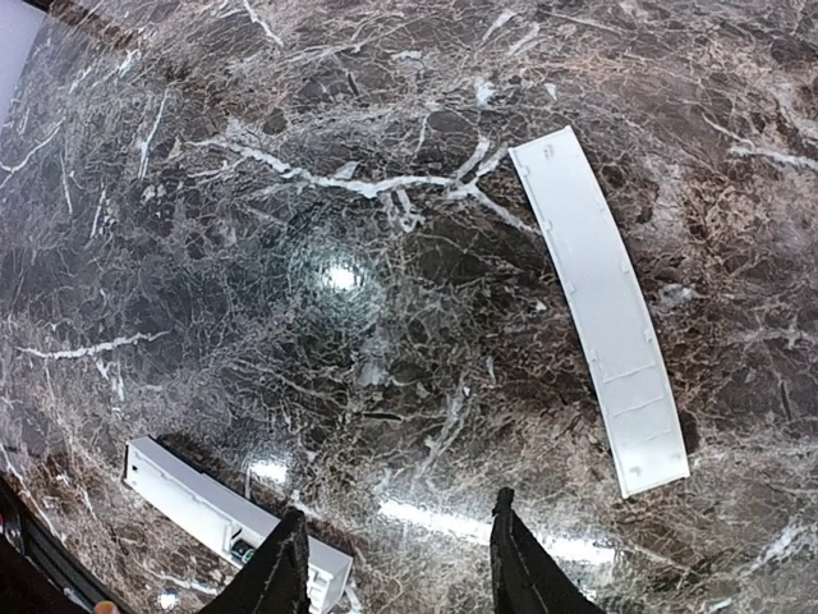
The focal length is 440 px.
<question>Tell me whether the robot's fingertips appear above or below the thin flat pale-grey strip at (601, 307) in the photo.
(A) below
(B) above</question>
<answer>(A)</answer>
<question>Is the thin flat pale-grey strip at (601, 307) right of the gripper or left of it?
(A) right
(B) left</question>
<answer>(A)</answer>
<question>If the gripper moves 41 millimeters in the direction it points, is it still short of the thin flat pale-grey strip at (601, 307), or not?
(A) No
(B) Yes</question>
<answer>(B)</answer>
